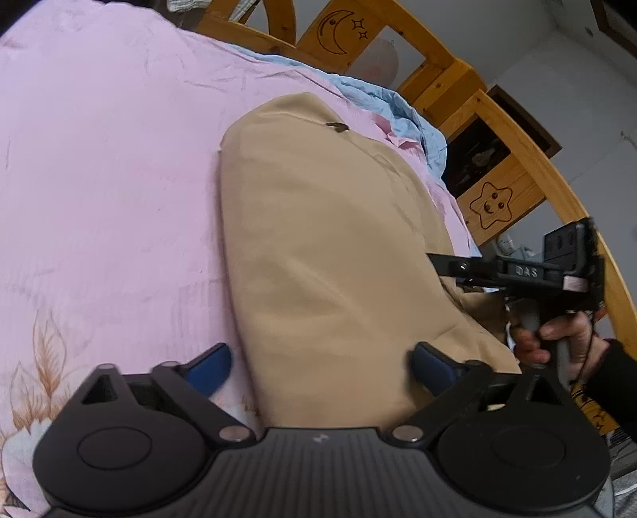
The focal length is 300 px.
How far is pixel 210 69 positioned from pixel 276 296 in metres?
0.32

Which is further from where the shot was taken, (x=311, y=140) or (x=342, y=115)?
(x=342, y=115)

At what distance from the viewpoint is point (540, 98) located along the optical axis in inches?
67.18

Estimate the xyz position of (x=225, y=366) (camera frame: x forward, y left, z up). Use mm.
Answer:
(125, 43, -42)

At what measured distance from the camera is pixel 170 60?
23.4 centimetres

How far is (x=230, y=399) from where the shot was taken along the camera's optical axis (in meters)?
0.13

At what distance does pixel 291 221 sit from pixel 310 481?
0.13 metres

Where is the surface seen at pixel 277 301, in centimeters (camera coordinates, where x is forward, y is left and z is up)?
(13.5, 2.0, -1.3)

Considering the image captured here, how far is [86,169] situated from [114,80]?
0.12 metres

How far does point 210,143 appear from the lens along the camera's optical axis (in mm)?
216

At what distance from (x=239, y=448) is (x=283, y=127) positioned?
18.6cm

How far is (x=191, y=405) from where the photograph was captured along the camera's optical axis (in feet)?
0.23

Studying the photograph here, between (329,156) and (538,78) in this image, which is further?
(538,78)

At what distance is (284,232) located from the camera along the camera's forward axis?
5.89 inches

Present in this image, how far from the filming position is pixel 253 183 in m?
0.16

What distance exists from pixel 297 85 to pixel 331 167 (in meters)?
0.34

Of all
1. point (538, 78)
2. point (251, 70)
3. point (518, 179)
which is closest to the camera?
point (251, 70)

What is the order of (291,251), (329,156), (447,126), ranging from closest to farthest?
(291,251) < (329,156) < (447,126)

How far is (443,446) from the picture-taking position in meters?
0.05

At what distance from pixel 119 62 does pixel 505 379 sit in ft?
1.24

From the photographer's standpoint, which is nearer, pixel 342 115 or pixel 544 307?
pixel 544 307

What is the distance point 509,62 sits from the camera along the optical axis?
6.038 ft

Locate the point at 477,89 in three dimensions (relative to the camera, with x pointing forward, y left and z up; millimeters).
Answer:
(546, -383, 447)
